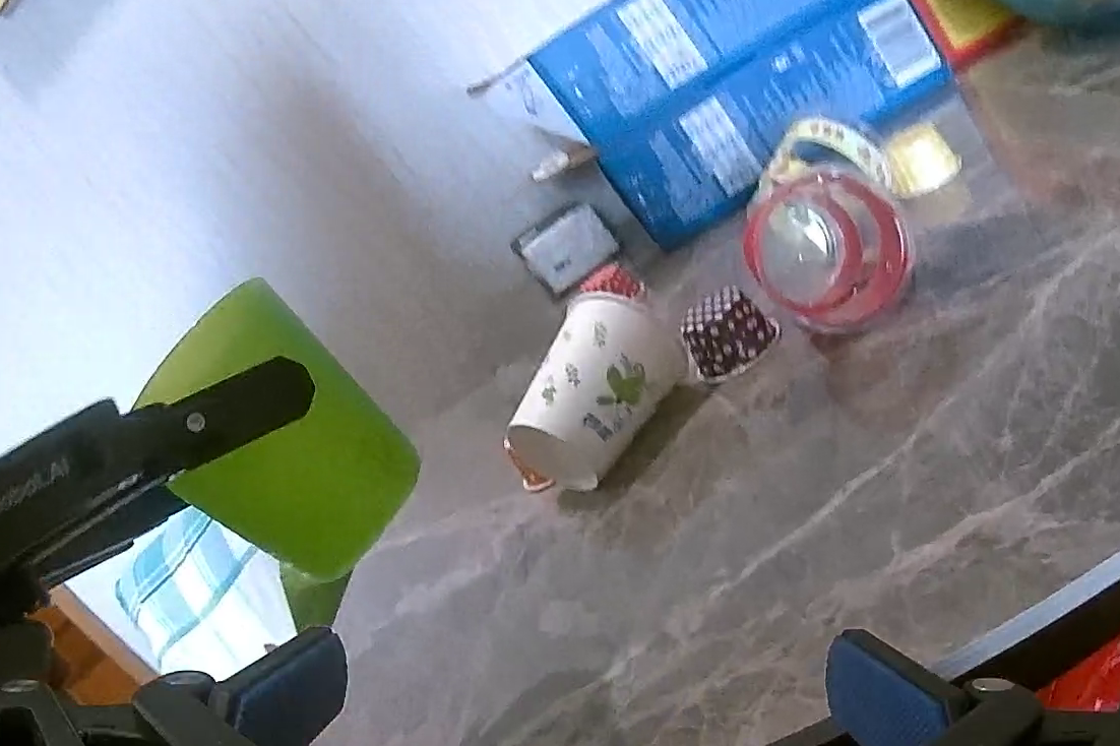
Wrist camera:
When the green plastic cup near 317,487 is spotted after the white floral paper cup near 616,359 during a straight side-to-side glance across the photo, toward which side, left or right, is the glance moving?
Left
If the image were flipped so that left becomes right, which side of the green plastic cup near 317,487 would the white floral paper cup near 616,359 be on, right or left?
Left
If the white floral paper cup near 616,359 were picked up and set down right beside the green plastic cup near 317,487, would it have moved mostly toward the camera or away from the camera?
Toward the camera
